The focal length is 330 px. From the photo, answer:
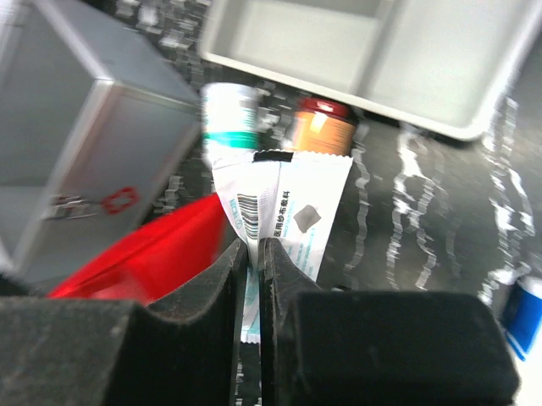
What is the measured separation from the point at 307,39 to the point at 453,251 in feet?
0.68

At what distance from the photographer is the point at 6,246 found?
34.8 centimetres

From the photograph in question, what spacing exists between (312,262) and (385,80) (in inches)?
7.04

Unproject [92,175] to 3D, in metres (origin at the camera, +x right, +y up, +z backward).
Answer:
(-0.154, 0.026, -0.285)

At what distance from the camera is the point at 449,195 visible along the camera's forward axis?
0.24 metres

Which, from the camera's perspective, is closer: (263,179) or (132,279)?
(263,179)

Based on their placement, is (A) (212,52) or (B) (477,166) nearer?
(B) (477,166)

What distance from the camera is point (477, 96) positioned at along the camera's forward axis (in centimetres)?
22.6

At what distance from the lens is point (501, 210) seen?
224 mm

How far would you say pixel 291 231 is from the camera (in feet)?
0.46

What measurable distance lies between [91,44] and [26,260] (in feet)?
0.67

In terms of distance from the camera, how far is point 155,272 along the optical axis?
0.662ft

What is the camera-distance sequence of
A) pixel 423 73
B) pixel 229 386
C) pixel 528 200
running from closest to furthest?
pixel 229 386
pixel 528 200
pixel 423 73

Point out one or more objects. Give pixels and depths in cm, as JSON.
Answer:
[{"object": "white packet", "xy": [293, 216], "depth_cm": 13.9}]

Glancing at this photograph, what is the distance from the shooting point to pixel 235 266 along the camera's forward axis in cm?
10.9

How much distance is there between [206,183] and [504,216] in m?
0.26

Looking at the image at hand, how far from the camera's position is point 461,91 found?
23.0 cm

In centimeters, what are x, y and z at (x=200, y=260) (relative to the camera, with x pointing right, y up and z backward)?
(-5.0, -3.8, -23.3)
